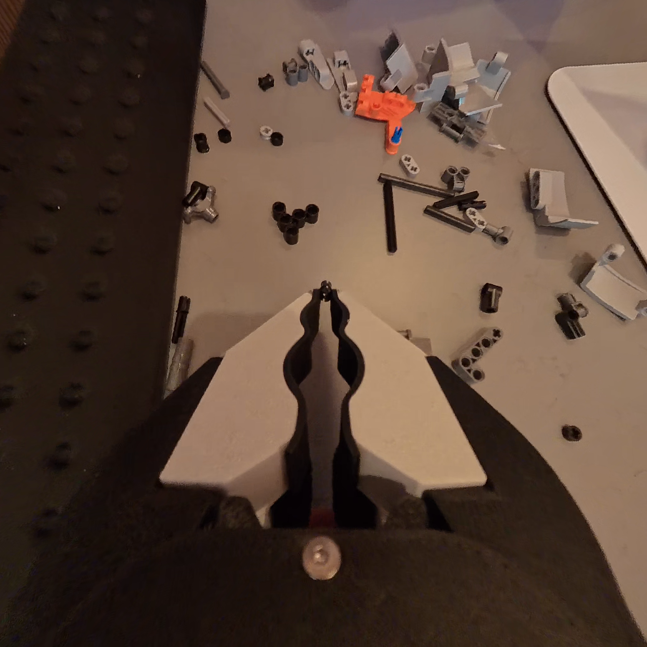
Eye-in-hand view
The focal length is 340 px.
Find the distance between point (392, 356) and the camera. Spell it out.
nine centimetres
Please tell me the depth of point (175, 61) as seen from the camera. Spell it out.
twenty centimetres
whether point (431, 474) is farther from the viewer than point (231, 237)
no
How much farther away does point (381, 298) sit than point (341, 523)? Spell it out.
four centimetres
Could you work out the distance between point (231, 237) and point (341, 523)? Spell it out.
fifteen centimetres
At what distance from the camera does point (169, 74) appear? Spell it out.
nineteen centimetres
